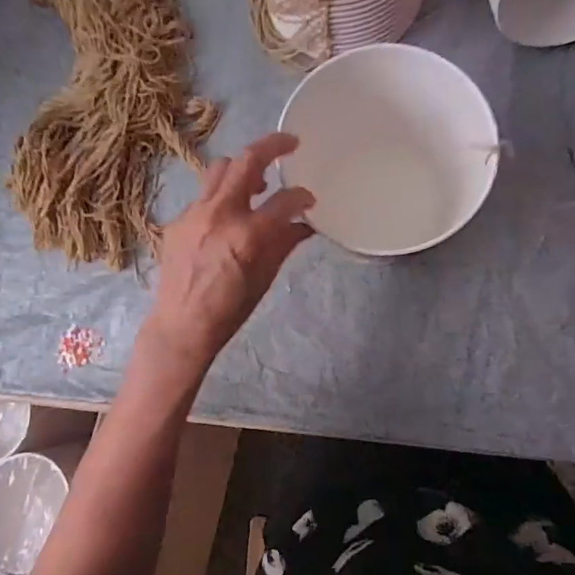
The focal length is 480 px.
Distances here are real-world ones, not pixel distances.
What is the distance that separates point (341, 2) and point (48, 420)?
0.692m

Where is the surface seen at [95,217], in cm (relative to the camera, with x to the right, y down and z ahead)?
(-20.8, -7.5, 52.1)

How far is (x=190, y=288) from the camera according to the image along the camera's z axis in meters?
0.317

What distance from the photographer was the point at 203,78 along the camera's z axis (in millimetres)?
554

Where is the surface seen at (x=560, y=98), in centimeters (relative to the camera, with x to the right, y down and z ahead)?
(27.5, -19.0, 48.2)

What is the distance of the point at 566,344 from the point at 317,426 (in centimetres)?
24.9

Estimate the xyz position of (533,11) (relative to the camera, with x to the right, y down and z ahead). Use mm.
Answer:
(258, -289, 505)

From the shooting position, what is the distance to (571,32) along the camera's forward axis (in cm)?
49.4

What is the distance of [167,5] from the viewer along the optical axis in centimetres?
55.0

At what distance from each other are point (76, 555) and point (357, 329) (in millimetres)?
301

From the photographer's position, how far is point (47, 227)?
528mm

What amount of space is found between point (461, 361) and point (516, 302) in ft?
0.262

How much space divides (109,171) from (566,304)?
486mm

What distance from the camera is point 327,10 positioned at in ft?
1.470

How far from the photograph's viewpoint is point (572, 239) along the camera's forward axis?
0.457 metres

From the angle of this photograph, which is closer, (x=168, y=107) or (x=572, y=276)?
(x=572, y=276)

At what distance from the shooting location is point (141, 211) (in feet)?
1.743

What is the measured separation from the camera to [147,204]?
1.747 feet

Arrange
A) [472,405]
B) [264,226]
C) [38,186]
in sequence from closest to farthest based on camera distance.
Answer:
[264,226], [472,405], [38,186]

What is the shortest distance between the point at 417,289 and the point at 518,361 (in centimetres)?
11.5

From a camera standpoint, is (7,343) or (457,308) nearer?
(457,308)

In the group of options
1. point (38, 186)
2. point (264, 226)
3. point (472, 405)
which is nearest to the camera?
point (264, 226)
